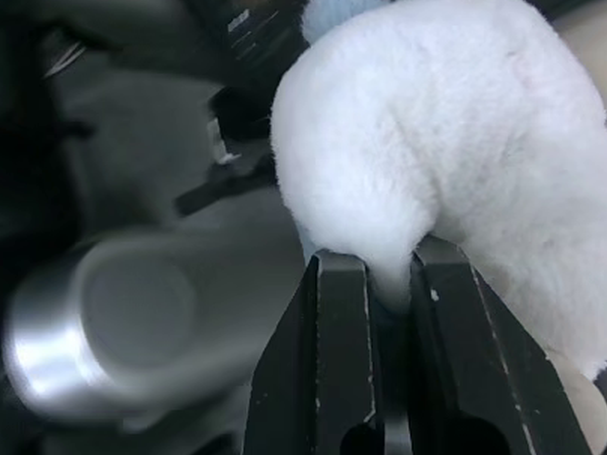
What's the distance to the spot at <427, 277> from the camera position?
3.2 in

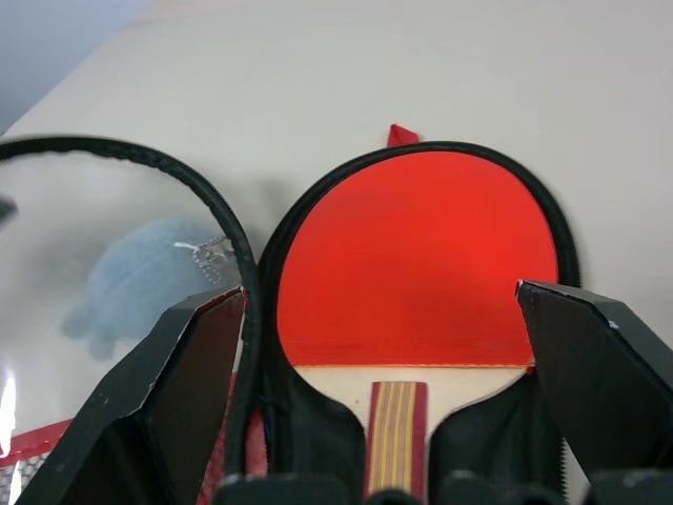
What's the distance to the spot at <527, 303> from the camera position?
3.9 in

